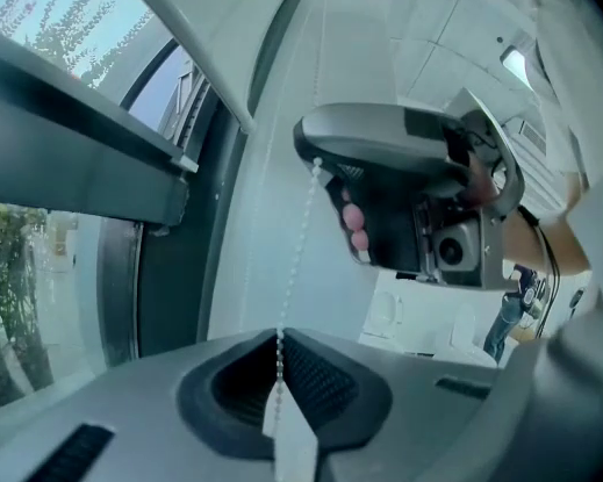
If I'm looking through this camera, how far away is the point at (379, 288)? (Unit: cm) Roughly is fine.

151 cm

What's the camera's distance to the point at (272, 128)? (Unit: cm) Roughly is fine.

24 cm

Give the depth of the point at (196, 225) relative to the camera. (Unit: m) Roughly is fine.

0.21 m

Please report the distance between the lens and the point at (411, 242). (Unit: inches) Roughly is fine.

5 in

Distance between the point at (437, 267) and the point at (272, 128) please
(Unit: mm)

273 mm

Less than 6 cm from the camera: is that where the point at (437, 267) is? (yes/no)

No

